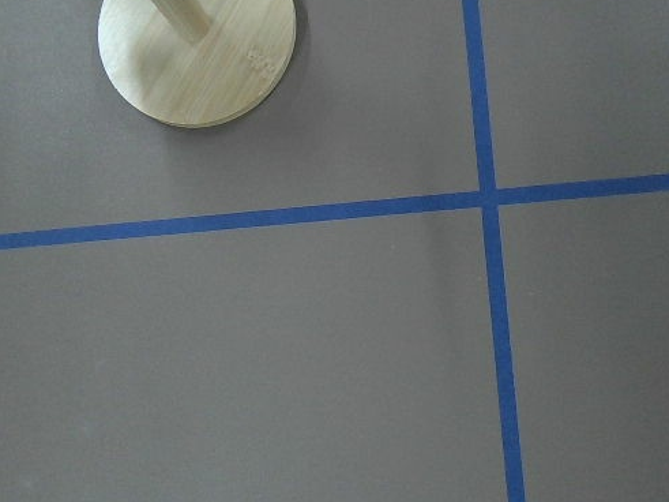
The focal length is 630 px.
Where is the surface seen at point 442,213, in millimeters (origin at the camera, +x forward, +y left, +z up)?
(387, -66, 23)

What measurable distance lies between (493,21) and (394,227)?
141 millimetres

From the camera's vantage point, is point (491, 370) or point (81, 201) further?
point (81, 201)

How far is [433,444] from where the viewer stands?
376mm

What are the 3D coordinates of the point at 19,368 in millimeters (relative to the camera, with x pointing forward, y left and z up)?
(410, 202, -76)

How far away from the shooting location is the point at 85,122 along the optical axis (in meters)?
0.419

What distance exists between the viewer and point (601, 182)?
0.377 meters

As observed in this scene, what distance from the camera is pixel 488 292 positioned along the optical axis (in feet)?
1.245

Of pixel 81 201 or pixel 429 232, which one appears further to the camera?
pixel 81 201

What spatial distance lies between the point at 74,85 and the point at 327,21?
171 mm

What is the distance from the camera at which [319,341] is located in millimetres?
389

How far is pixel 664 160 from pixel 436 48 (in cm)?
15.2

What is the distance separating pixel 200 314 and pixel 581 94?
26.9 centimetres

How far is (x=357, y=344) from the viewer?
15.20 inches

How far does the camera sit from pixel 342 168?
15.60 inches

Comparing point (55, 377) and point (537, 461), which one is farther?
point (55, 377)

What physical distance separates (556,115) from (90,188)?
29.7cm

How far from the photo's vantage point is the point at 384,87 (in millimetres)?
397

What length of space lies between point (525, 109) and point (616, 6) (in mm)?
84

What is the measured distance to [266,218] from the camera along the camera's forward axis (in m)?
0.399

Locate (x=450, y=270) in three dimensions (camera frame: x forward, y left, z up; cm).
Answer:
(38.3, -7.0, -1.2)
